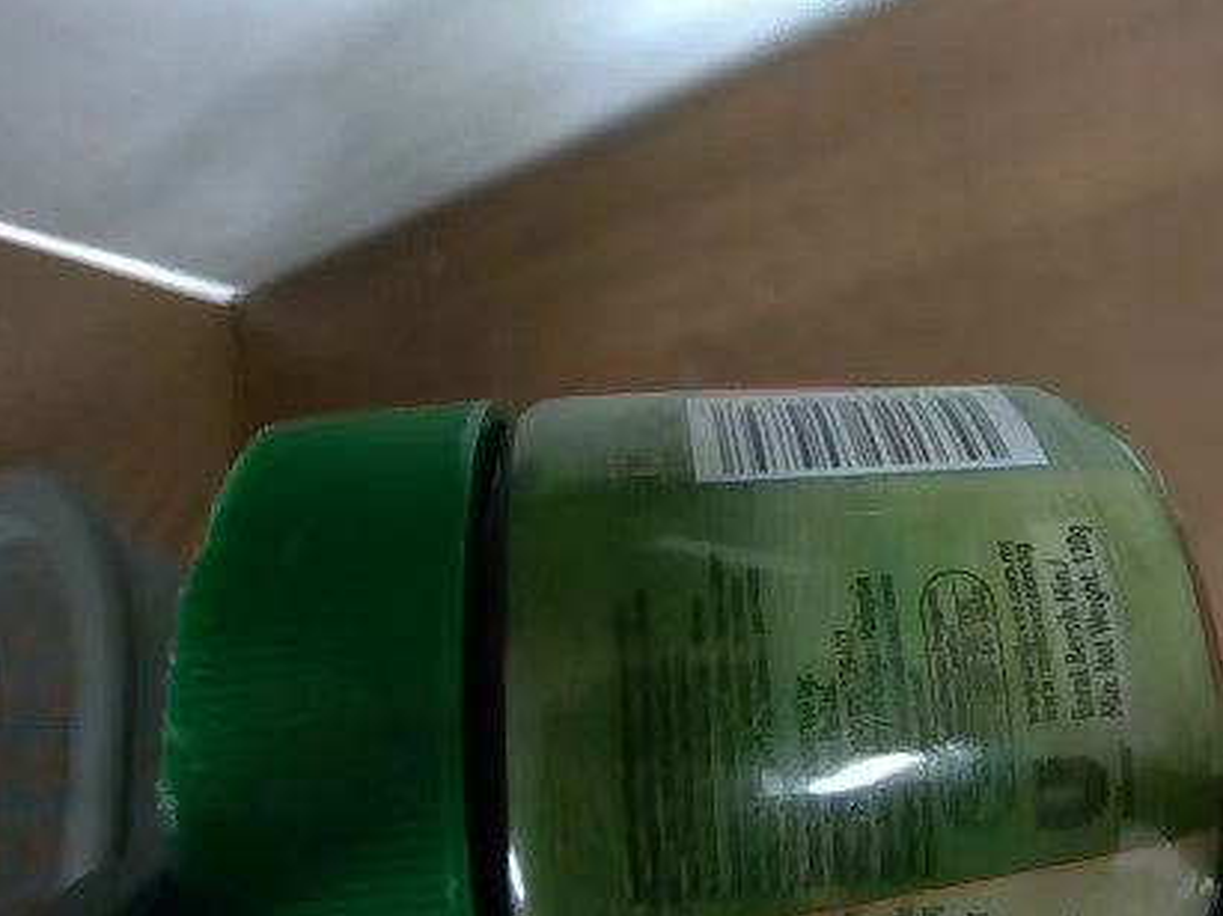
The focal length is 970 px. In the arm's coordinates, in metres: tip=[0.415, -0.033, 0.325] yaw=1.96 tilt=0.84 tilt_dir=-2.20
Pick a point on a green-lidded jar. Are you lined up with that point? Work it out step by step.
Green-lidded jar: at (813, 724)
Where the gripper would land if it went straight down: (741, 801)
Error right in the image: about 0.019 m
Error up in the image: about 0.009 m
Image right, in the arm's axes = (cos(yaw), sin(yaw)) = (cos(1.96), sin(1.96)) = (-0.379, 0.925)
Image up, in the arm's axes = (-sin(yaw), cos(yaw)) = (-0.925, -0.379)
Move = error right * image right + error up * image up = 0.019 * (-0.379, 0.925) + 0.009 * (-0.925, -0.379) = (-0.016, 0.014) m
Goal = tip + move = (0.415, -0.033) + (-0.016, 0.014) = (0.399, -0.019) m
Distance to move = sqrt((-0.016)^2 + 0.014^2) = 0.021 m
Lined up (within 0.02 m)? 0.021 >= 0.02, so no
